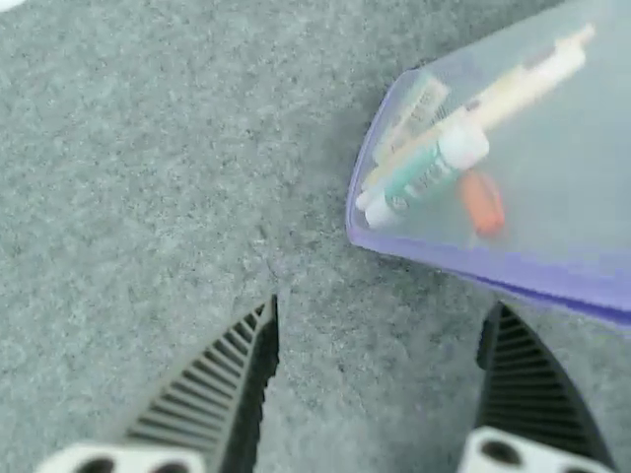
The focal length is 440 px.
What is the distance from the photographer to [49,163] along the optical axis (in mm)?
351

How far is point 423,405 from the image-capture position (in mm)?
279

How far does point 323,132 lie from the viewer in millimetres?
316

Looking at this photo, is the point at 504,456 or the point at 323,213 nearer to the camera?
the point at 504,456

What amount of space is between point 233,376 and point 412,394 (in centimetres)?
21.4

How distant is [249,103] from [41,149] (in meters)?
0.173

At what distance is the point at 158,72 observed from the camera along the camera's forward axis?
1.133 feet

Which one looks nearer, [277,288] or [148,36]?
[277,288]

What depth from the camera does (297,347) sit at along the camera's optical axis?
298 mm

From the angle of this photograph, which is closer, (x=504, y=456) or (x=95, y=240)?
(x=504, y=456)

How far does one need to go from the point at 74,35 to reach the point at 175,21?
9.0 cm

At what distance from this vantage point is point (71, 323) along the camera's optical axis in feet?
1.079

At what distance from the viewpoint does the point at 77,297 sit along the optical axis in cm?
33.1

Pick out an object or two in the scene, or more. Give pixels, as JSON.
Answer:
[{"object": "green band", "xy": [425, 173]}, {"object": "long cream pen", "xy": [514, 83]}, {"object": "pouch", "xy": [514, 187]}]

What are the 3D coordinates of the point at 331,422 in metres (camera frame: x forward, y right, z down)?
(0.288, 0.012, 0.119)

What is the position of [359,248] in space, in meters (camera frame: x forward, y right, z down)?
(0.300, 0.031, 0.008)

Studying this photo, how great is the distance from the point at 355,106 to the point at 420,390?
195mm

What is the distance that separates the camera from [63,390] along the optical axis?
32.3 cm
